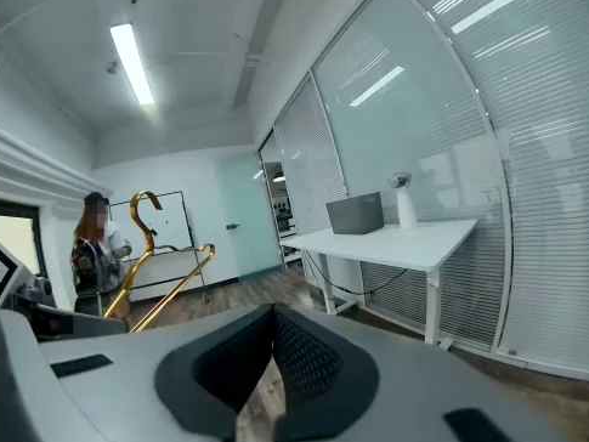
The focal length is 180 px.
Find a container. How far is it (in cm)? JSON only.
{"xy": [355, 214], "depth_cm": 109.6}
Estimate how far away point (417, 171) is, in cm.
95.1
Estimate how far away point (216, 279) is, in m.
2.990
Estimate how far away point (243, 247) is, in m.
3.195
